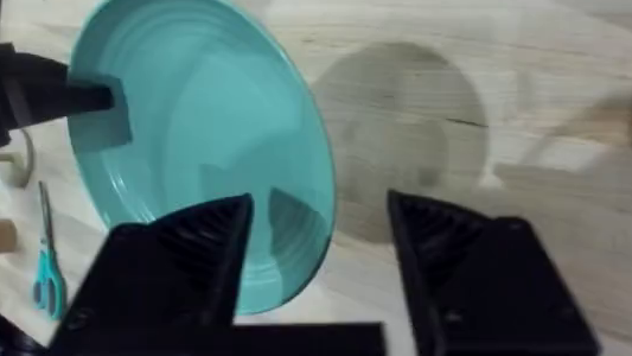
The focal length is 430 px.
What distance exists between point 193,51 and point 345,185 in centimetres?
23.7

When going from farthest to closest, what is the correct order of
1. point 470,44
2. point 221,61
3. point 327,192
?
1. point 470,44
2. point 221,61
3. point 327,192

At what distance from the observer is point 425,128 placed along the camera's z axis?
0.38m

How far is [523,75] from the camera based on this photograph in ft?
1.11

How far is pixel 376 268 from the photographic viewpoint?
16.07 inches

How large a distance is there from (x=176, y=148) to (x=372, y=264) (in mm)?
230

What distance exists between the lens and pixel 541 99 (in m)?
0.33

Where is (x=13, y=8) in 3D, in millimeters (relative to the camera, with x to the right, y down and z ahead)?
(-509, -285, 714)

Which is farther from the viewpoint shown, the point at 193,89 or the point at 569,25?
the point at 569,25

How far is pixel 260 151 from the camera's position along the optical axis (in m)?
0.22

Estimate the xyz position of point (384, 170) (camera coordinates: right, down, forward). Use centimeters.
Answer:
(6.3, -0.7, 40.0)

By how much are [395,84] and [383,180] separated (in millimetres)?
88

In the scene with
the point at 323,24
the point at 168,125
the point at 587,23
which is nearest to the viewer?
the point at 168,125

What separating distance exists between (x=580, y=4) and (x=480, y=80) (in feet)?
0.28

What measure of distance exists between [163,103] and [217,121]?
3.6cm

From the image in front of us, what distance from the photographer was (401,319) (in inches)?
15.65

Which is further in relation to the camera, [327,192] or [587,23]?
[587,23]

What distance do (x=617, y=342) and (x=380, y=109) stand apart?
0.833 feet

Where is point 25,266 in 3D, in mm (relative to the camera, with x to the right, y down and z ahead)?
(-482, 146, 720)

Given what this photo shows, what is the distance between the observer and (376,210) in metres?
0.41

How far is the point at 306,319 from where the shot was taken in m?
0.45

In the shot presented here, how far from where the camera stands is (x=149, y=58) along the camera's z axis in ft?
0.74

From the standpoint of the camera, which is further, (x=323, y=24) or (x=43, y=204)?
(x=43, y=204)
